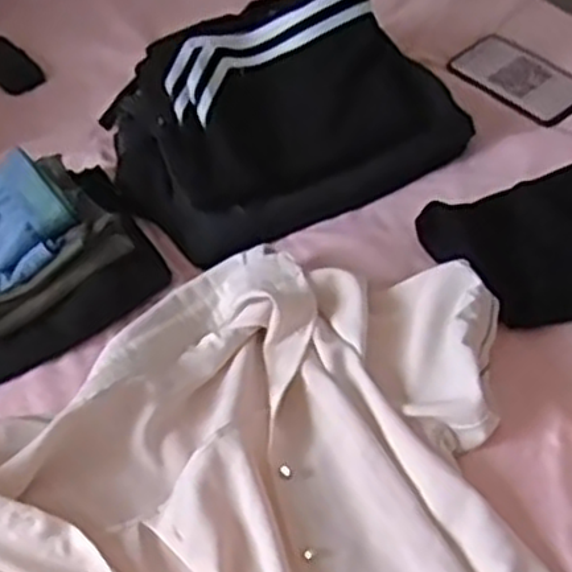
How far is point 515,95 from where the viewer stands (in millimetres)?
996

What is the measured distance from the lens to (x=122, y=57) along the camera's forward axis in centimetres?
114.4

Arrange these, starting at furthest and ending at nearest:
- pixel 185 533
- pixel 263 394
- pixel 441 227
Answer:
pixel 441 227
pixel 263 394
pixel 185 533

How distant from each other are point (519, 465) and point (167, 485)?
11.08 inches

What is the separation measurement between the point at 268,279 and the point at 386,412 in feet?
0.549

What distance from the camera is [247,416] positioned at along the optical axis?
2.288ft

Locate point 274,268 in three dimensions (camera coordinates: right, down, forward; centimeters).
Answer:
(-1.0, -1.2, 78.0)

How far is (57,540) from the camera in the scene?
2.072ft

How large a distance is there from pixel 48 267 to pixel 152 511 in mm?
264

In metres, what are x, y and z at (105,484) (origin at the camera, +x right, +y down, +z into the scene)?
(-0.143, 0.157, 0.673)

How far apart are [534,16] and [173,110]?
1.555 feet

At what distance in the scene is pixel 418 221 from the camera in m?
0.831

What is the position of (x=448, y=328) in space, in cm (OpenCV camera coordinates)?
(13.5, 3.7, 71.9)

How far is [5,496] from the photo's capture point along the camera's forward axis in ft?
2.093

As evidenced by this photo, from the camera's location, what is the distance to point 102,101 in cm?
108.7

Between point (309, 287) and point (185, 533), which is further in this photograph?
point (309, 287)

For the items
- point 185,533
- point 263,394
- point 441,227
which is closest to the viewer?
point 185,533

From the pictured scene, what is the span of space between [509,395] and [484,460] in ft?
0.224

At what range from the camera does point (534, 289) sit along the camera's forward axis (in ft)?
2.589

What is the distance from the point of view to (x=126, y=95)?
3.299 ft

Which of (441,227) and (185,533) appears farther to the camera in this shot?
(441,227)

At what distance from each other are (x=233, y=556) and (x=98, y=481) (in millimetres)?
132
